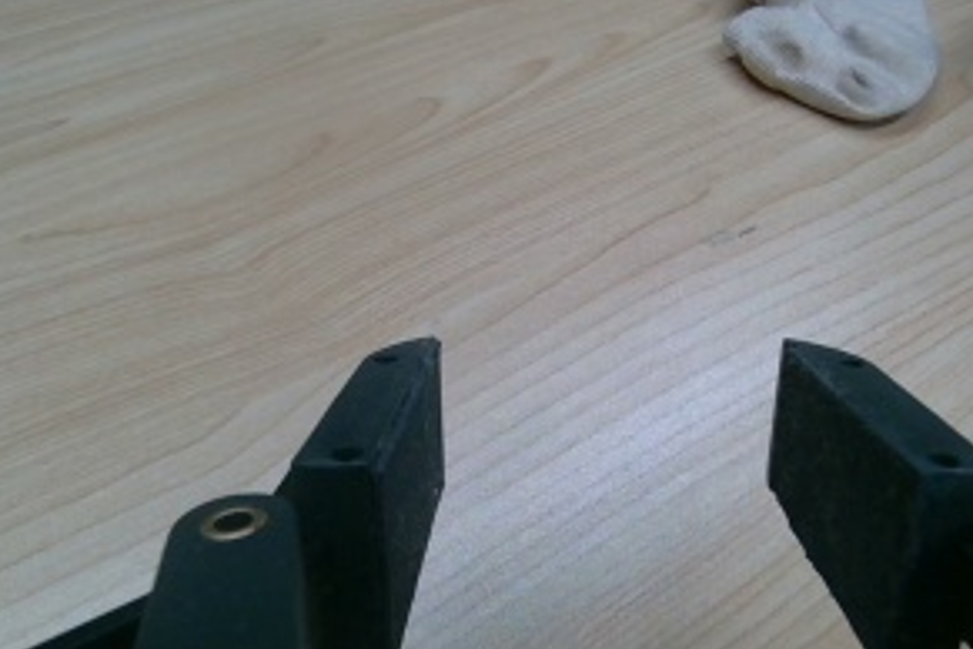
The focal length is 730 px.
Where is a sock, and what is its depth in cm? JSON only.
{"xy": [840, 31], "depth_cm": 27.6}
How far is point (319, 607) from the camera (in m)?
0.07
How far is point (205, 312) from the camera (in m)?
0.20
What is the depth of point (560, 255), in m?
0.22
